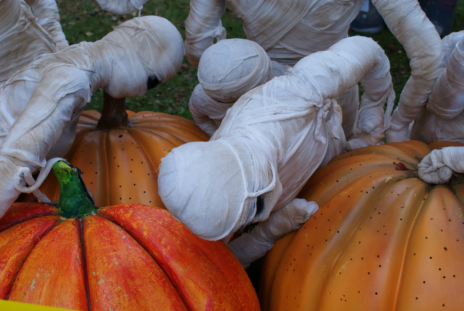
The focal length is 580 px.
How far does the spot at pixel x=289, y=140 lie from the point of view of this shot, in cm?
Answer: Approximately 109 centimeters.
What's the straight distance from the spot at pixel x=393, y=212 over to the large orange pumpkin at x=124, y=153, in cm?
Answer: Around 63 centimeters.
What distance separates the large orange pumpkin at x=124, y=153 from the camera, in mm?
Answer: About 1372 millimeters from the camera.
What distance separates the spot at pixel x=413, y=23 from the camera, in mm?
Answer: Close to 1259 millimeters.
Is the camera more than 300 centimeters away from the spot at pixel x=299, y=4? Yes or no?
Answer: no
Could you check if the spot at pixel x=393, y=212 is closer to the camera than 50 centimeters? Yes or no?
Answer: no
